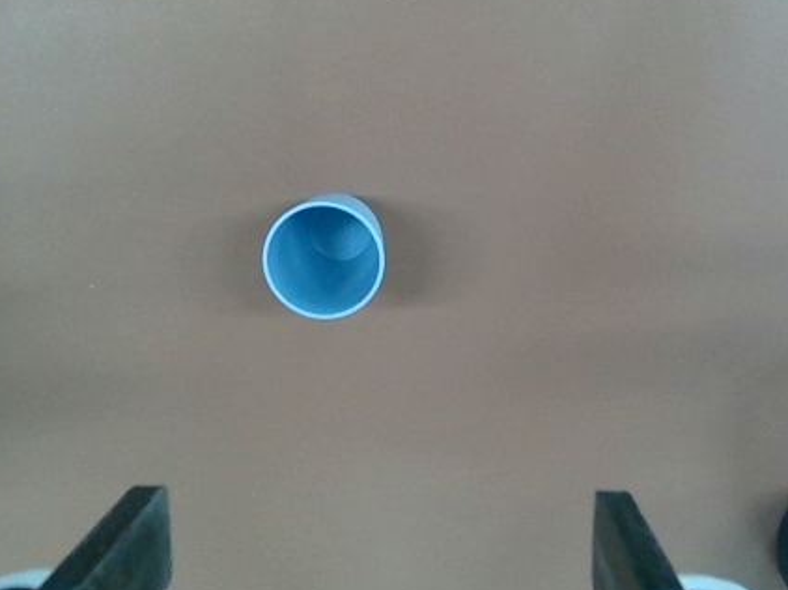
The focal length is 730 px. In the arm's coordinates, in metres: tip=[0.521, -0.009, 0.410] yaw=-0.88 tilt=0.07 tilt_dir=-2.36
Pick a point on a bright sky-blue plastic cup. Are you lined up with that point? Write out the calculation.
Bright sky-blue plastic cup: at (325, 247)
Spot straight below the gripper: (413, 223)
Error right in the picture ≈ -0.069 m
Error up in the picture ≈ -0.017 m
Picture right, in the arm's axes = (cos(yaw), sin(yaw)) = (cos(-0.88), sin(-0.88)) = (0.637, -0.771)
Picture up, in the arm's axes = (-sin(yaw), cos(yaw)) = (0.771, 0.637)
Move = error right * picture right + error up * picture up = -0.069 * (0.637, -0.771) + (-0.017) * (0.771, 0.637) = (-0.057, 0.042) m
Target = tip + move = (0.521, -0.009) + (-0.057, 0.042) = (0.464, 0.033) m
Length of the move = sqrt((-0.057)^2 + 0.042^2) = 0.071 m
Lined up (within 0.02 m)? 0.071 >= 0.02, so no
